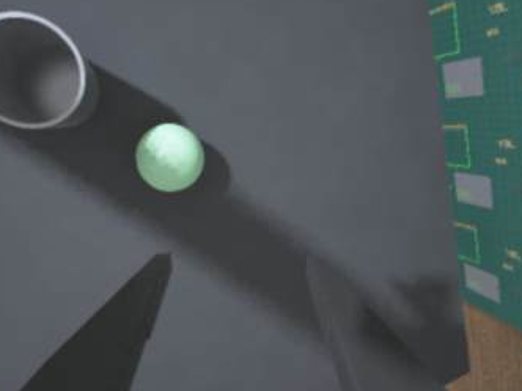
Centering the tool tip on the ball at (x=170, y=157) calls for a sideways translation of 6 centimeters left.
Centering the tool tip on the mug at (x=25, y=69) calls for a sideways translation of 20 centimeters left.
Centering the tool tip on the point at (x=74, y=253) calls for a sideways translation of 18 centimeters left.
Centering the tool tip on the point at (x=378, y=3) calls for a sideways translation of 16 centimeters right.
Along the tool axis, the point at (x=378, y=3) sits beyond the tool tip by 37 centimeters.
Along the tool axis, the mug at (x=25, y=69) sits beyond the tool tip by 24 centimeters.
